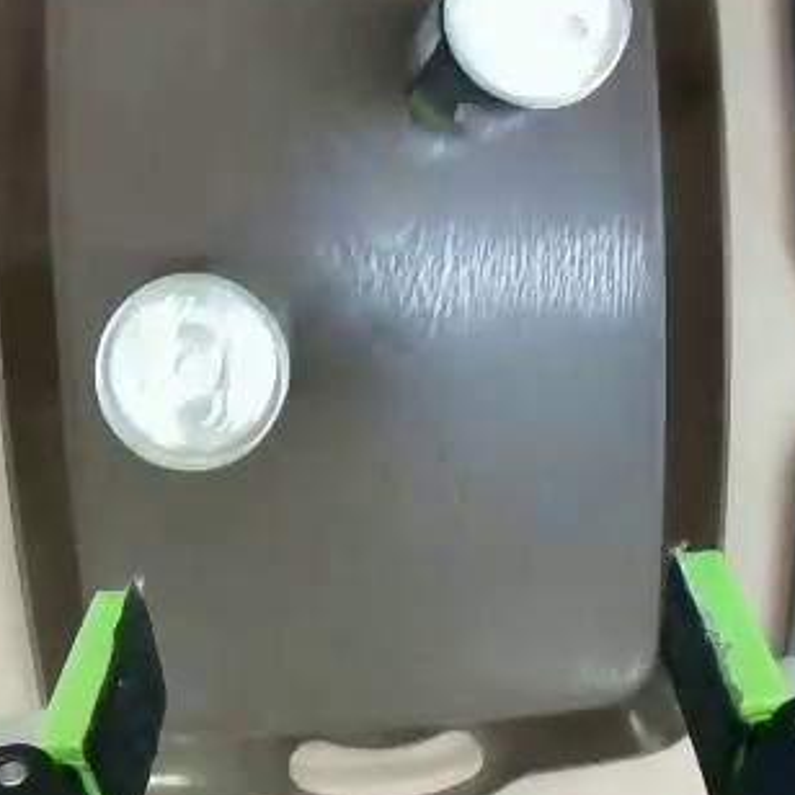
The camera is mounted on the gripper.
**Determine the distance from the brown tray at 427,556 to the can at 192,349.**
The brown tray at 427,556 and the can at 192,349 sit about 7.0 in from each other.

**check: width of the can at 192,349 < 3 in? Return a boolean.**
True

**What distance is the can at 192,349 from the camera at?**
Looking through the camera, the can at 192,349 is about 9.8 in away.

